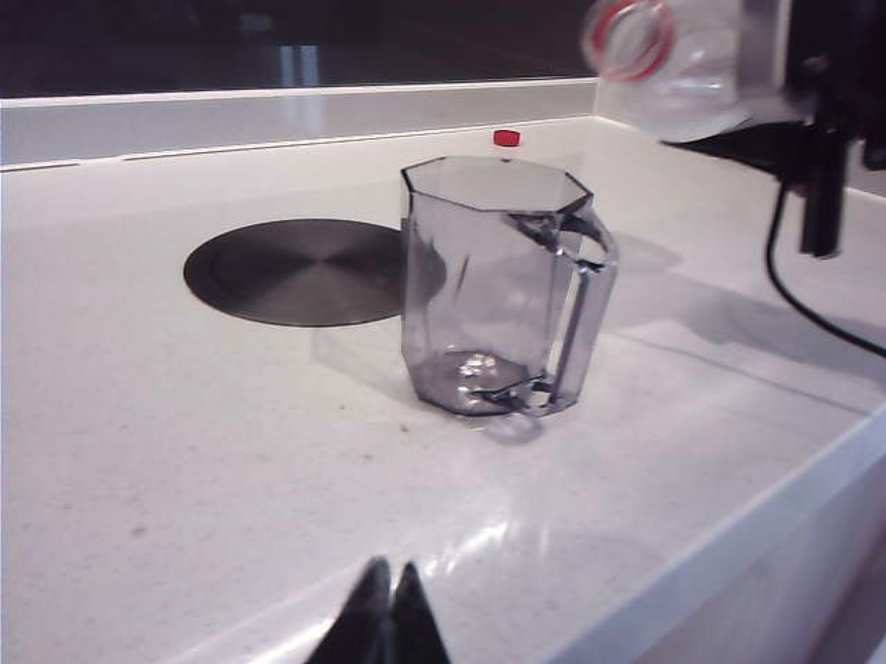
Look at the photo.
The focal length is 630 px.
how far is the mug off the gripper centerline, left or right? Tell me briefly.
Estimate: 3 cm to the right.

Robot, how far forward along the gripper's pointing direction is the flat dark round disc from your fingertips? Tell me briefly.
Something like 31 cm.

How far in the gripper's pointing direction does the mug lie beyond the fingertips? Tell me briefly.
16 cm more.

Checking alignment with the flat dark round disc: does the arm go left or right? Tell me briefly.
I'd say left.

